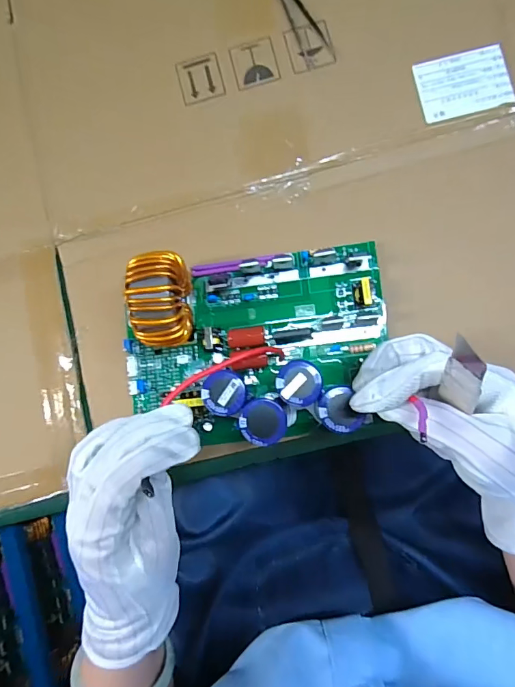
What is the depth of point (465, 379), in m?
0.214
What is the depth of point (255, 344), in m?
0.270
